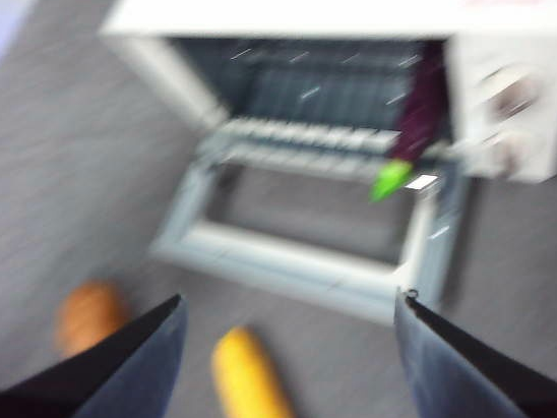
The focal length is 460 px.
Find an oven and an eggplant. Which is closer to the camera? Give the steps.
Oven: pixel (368, 5), depth ≈ 30.4 cm
Eggplant: pixel (418, 117), depth ≈ 36.5 cm
Depths: 30.4 < 36.5
Closer to the camera: oven
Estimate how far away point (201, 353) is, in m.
0.470
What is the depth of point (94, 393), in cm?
7.9
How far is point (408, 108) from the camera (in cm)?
37.4
